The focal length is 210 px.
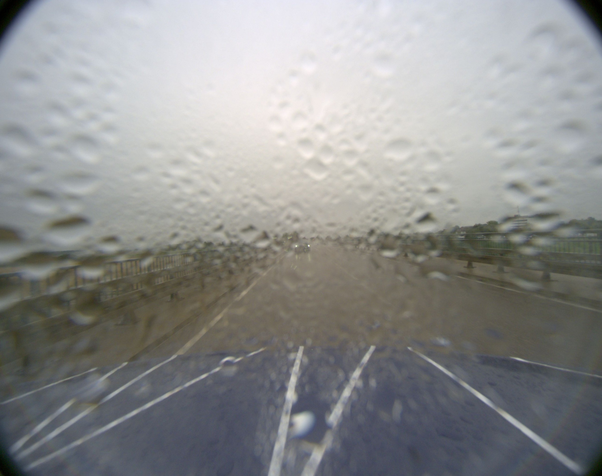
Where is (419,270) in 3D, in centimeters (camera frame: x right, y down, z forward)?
(538, 137, 971)

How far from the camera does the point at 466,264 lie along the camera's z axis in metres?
8.42

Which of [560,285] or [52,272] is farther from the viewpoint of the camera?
[52,272]

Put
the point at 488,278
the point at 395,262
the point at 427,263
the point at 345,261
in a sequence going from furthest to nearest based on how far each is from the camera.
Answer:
the point at 345,261 → the point at 395,262 → the point at 427,263 → the point at 488,278

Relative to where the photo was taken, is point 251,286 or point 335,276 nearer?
point 251,286

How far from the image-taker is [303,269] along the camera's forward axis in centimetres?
1086

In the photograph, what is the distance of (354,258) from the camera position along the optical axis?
15.5 m

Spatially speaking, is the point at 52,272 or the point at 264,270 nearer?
the point at 264,270

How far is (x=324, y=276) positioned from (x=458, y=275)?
5069 mm

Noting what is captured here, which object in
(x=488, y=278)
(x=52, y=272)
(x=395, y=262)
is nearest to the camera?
(x=488, y=278)

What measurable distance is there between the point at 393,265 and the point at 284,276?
19.9ft

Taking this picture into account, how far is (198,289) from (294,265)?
284 inches

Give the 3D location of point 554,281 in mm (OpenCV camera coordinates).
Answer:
(7310, 1200, 6132)

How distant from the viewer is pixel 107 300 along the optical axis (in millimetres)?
3297

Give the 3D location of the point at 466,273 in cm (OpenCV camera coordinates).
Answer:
(631, 127, 811)

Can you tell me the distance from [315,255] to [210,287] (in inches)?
513

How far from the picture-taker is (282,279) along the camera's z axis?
8655 millimetres

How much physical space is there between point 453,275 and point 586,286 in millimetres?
3140

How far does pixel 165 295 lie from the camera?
4411mm

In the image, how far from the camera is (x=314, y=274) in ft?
31.4

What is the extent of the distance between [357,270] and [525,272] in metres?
5.67

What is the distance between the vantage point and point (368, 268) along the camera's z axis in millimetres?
10690

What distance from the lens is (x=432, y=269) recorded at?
957cm
